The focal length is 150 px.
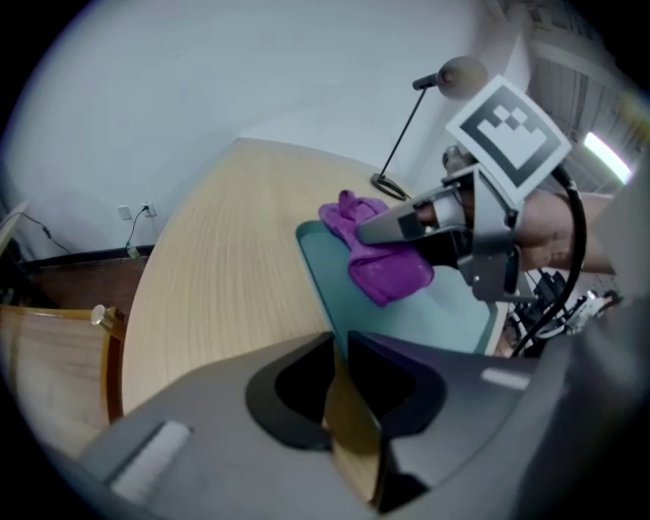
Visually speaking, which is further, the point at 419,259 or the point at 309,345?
the point at 419,259

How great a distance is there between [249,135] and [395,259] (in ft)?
2.769

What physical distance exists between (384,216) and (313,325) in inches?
4.35

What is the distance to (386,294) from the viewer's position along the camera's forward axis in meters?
0.151

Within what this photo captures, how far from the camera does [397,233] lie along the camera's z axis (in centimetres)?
12.3

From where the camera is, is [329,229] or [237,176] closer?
[329,229]

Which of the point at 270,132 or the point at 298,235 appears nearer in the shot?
the point at 298,235

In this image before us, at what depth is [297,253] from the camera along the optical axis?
6.66 inches

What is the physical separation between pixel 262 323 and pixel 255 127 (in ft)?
2.789

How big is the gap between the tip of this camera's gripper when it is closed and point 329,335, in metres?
0.011

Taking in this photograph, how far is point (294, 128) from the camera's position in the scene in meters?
0.604

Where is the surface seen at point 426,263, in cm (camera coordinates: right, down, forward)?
(9.9, 0.3, 14.0)

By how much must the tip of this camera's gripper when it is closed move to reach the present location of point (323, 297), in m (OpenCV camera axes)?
(-0.013, -0.017, 0.037)

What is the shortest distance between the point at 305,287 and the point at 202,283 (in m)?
0.092

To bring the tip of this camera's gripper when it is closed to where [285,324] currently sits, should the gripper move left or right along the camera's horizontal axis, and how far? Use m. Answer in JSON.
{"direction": "left", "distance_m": 0.041}

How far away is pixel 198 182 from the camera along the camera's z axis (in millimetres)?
201

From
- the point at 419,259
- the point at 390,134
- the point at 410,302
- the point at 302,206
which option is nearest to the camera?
the point at 419,259

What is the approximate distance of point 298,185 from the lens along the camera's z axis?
308 mm

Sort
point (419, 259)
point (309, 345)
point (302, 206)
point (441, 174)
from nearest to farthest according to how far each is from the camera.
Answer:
point (309, 345) < point (419, 259) < point (302, 206) < point (441, 174)

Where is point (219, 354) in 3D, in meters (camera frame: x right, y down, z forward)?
(-0.073, 0.064, 0.080)

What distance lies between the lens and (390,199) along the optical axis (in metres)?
0.433

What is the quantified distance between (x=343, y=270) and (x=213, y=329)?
5.26 inches

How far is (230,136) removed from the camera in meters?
0.522

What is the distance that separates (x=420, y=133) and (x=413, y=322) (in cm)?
127.6

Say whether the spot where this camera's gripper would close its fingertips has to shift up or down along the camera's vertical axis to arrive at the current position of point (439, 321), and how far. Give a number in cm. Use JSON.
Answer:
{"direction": "down", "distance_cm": 2.6}

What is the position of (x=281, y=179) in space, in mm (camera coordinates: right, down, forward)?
(-103, -178, 305)

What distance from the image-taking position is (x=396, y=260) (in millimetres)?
146
